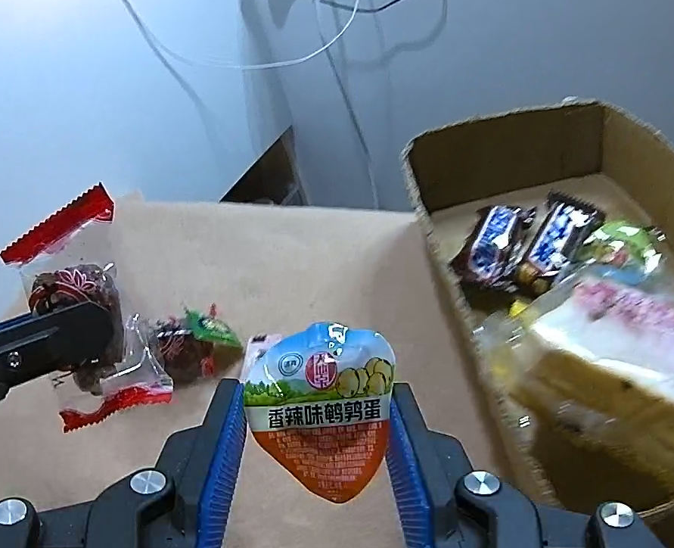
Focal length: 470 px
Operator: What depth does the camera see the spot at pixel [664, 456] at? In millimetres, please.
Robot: About 113 millimetres.
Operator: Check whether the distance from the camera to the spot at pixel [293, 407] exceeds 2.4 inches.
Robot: Yes.
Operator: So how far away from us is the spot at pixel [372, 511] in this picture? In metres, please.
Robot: About 0.191 metres.
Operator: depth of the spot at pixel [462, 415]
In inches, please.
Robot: About 8.5 inches.
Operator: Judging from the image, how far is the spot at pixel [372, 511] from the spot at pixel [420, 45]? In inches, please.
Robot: About 24.4 inches.
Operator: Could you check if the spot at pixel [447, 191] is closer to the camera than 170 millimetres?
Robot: No.
